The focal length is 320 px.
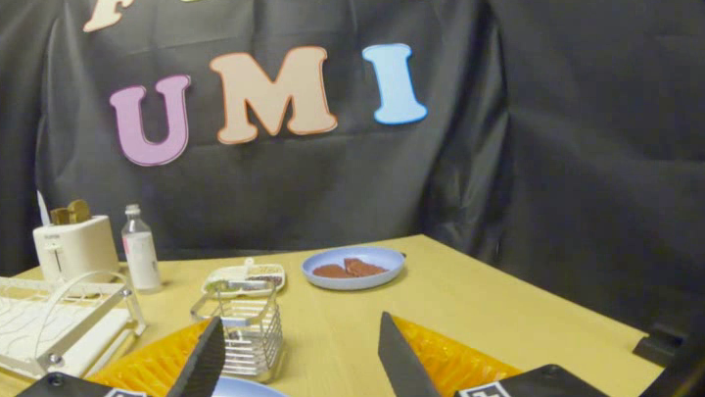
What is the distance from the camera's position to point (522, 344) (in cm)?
29.1

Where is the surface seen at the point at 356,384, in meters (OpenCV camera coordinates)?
(0.011, 0.203, 0.258)

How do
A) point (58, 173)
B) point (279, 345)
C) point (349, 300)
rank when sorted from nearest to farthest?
1. point (279, 345)
2. point (349, 300)
3. point (58, 173)

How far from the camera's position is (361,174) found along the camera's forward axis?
937 millimetres

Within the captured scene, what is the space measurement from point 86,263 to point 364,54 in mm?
982

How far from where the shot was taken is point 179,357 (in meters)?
0.093

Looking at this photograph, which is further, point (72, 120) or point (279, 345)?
point (72, 120)

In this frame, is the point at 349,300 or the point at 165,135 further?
the point at 165,135

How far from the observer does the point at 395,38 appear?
923 millimetres

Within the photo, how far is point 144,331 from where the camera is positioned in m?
0.355

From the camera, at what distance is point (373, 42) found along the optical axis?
922mm

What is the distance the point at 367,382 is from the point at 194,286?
0.439 meters

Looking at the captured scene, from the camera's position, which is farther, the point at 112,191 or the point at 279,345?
the point at 112,191

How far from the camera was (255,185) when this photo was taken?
919mm

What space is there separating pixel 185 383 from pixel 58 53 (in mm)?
1392

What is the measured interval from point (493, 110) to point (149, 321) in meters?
1.069

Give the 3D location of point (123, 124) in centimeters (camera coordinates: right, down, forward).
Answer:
(-73.6, -28.0, 82.6)

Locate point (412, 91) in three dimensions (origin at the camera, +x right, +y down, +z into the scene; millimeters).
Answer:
(194, -374, 931)

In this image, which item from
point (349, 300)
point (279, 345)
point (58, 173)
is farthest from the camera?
point (58, 173)

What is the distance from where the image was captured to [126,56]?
31.33 inches

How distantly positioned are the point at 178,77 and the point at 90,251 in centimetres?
68.3

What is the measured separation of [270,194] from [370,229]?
31.8 cm

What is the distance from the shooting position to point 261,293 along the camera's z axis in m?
0.505
